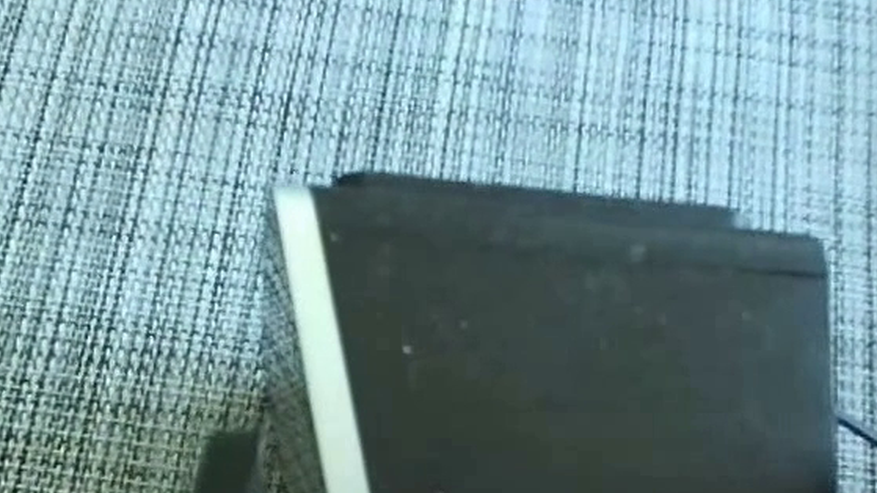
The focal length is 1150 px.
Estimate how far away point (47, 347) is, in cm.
25.2
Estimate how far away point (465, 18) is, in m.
0.291
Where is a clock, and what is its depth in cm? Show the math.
Position in the image: (585, 404)
Endpoints: (309, 419), (833, 412)
Apparent size = √((833 - 309)² + (419 - 412)²) = 524 px
True size ≈ 7.6 cm
Distance from the camera = focal length × true size / apparent size = 1150 × 7.6 / 524 = 16.7 cm
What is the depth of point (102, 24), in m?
0.280
